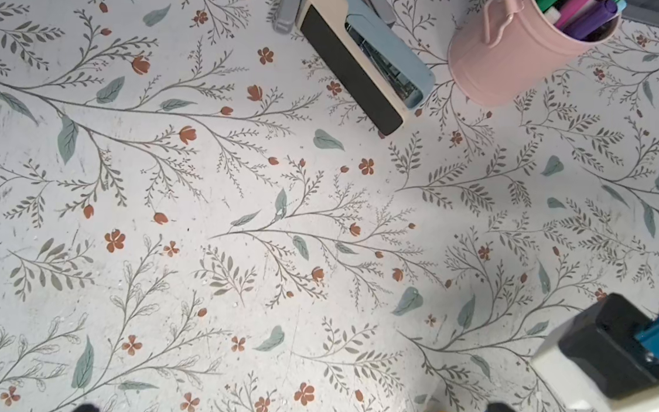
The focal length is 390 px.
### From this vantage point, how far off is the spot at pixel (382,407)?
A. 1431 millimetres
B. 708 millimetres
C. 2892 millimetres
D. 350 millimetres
D

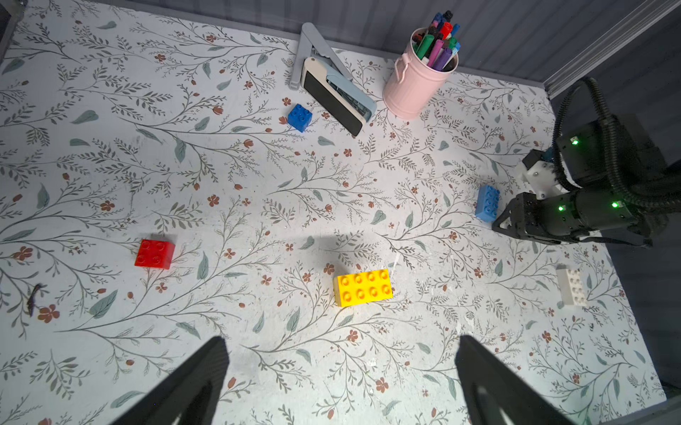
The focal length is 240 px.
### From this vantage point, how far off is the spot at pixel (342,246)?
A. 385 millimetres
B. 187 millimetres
A

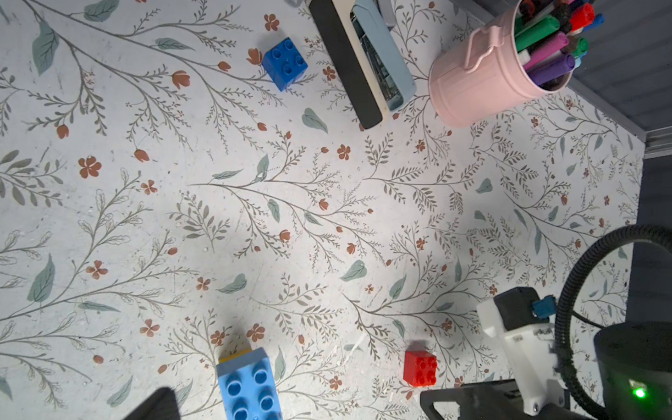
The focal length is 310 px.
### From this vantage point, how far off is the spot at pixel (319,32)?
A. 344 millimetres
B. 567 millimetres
A

